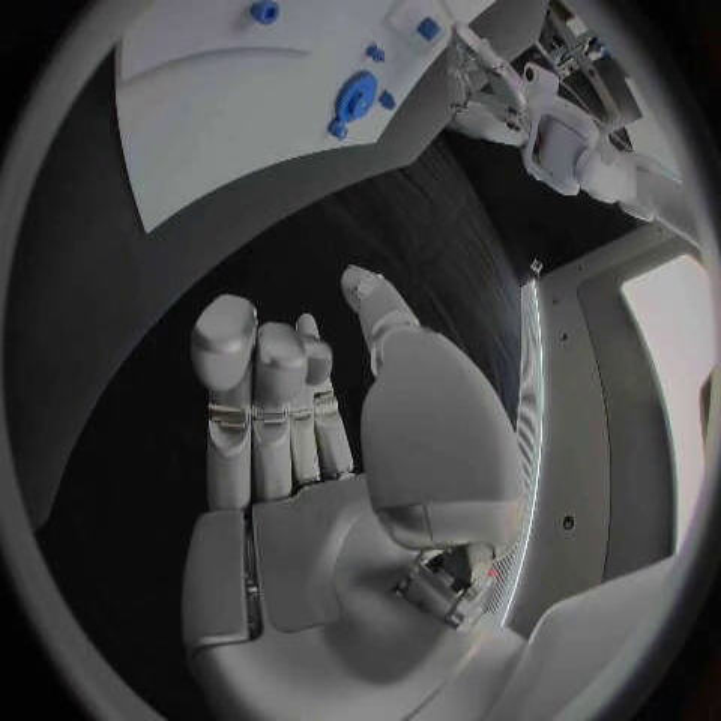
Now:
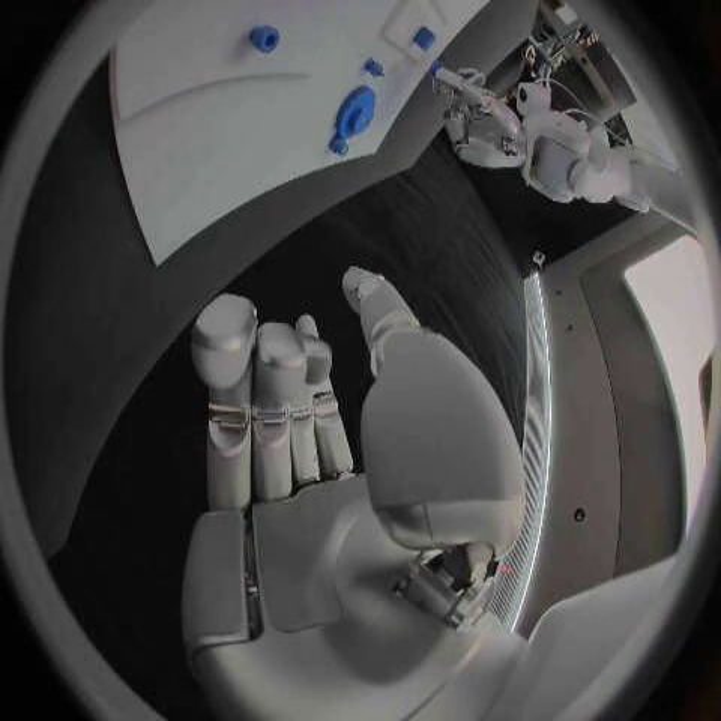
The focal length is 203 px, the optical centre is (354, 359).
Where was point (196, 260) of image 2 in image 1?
[187, 233]
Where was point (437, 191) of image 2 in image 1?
[438, 192]
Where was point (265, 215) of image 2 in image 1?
[260, 194]
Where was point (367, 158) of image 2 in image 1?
[366, 146]
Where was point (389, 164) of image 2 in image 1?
[389, 157]
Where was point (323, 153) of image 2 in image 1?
[322, 136]
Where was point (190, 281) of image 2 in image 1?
[180, 254]
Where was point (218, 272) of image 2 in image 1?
[210, 249]
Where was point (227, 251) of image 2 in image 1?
[220, 227]
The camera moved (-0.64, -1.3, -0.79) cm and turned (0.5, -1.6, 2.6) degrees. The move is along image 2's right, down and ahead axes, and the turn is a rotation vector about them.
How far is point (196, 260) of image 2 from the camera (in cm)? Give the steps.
Match in image 1: (187, 233)
Lens distortion: too large to triangulate
Depth by eye ~ 17.5 cm
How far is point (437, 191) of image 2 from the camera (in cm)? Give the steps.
Match in image 1: (438, 192)
Lens distortion: too large to triangulate
Depth by eye ~ 141.3 cm
